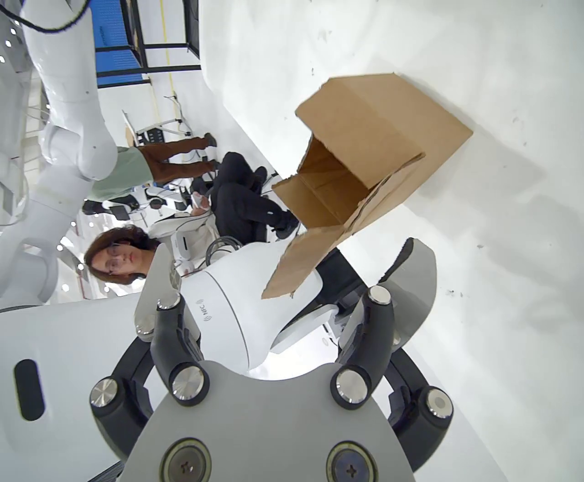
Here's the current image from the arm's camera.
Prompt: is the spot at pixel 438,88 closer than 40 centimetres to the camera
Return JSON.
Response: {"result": true}

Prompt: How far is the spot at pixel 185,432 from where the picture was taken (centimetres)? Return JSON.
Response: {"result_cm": 5.0}

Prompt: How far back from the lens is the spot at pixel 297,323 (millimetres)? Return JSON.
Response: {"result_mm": 407}

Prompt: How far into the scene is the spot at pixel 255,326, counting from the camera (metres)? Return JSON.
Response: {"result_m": 0.362}

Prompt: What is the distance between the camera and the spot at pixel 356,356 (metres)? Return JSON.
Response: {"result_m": 0.064}

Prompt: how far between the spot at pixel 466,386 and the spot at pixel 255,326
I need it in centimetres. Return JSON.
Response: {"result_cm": 28.4}

